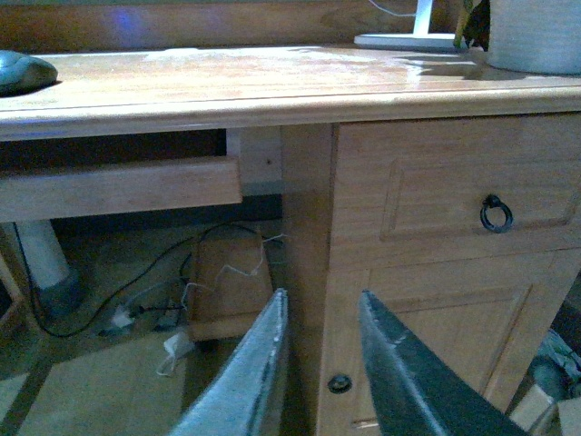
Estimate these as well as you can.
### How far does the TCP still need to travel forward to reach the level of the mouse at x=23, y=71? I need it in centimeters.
Estimated 31.1 cm.

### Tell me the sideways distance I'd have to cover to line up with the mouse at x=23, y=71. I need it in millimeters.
Approximately 278 mm left.

